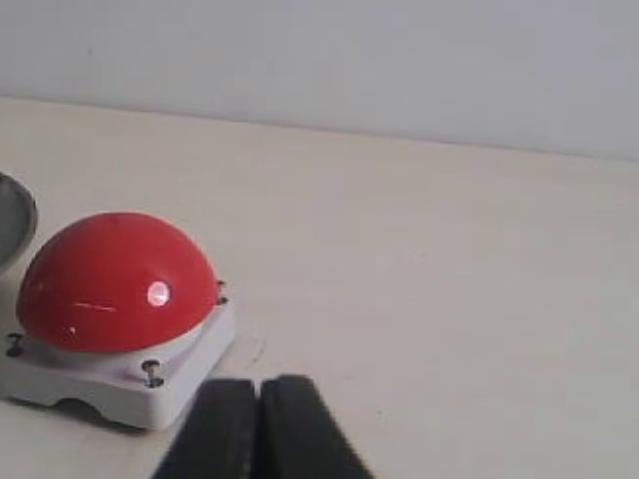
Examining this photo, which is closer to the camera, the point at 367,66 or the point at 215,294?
the point at 215,294

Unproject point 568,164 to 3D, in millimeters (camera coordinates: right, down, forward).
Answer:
(168, -51, 672)

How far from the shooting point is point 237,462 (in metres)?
0.10

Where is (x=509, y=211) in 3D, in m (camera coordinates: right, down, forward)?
(0.117, -0.017, 0.610)

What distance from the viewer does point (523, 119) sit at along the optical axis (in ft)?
2.22

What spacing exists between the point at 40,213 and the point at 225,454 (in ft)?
1.73

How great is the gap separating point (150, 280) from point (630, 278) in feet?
0.90

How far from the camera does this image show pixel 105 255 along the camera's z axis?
0.41 meters

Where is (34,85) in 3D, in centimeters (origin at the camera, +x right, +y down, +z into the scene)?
(-22.7, -12.2, 75.6)

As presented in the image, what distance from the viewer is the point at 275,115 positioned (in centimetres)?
72.0

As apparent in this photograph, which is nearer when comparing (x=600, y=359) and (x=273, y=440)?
(x=273, y=440)

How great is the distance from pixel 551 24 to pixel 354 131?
0.16 m

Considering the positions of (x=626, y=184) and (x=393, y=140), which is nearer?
(x=626, y=184)

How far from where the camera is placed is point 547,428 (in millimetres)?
433

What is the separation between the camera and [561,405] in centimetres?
44.8

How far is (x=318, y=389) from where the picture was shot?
0.45m

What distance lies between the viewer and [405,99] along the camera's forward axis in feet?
2.26

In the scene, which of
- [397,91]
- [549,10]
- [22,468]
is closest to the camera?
[22,468]

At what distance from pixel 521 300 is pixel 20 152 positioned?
36.2 centimetres

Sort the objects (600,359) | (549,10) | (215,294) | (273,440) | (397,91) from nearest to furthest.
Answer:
(273,440)
(215,294)
(600,359)
(549,10)
(397,91)

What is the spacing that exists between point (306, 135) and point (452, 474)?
0.35 metres

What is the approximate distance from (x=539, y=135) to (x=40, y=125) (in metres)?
0.36

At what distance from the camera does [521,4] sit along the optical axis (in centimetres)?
63.5
